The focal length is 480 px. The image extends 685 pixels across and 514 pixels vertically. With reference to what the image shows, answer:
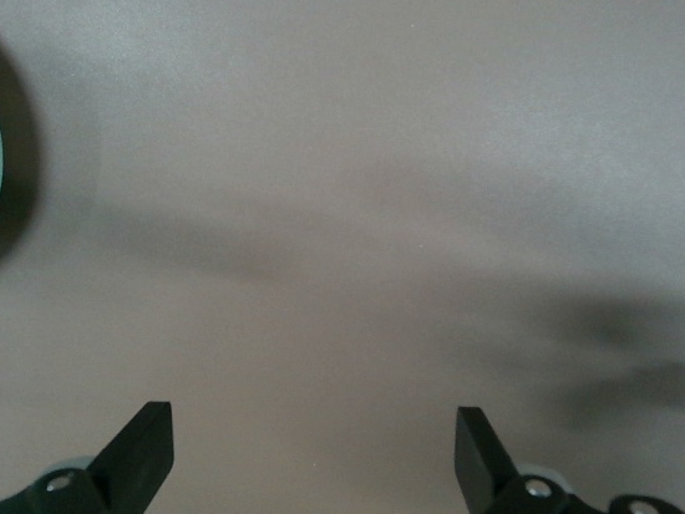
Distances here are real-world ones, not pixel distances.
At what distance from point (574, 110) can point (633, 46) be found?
47 millimetres

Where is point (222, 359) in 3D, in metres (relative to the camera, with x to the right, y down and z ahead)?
(-0.082, 0.069, 0.329)

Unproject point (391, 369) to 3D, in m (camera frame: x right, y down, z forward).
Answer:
(0.034, 0.077, 0.332)

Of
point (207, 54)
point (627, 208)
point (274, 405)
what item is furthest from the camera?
point (274, 405)

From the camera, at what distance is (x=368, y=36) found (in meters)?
0.276

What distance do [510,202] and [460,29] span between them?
107 mm

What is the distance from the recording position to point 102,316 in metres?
0.320

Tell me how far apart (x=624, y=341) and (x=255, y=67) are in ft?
0.986

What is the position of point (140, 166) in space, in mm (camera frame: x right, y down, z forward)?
(-124, -56, 294)

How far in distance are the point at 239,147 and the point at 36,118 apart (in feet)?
0.400

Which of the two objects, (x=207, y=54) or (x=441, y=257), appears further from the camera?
(x=441, y=257)

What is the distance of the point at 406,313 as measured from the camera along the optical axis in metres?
0.322

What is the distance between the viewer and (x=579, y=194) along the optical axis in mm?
301

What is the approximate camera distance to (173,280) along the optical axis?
1.029 ft

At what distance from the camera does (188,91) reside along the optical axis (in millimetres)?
283

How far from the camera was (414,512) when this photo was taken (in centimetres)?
36.5

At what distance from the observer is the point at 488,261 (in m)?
0.312

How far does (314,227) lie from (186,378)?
0.139 metres

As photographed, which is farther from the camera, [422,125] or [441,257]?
[441,257]

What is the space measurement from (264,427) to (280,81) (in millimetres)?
233

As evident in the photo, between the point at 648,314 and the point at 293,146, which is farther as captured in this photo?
the point at 648,314

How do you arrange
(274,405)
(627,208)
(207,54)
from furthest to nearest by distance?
(274,405) → (627,208) → (207,54)

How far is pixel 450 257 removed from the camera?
31.1 cm
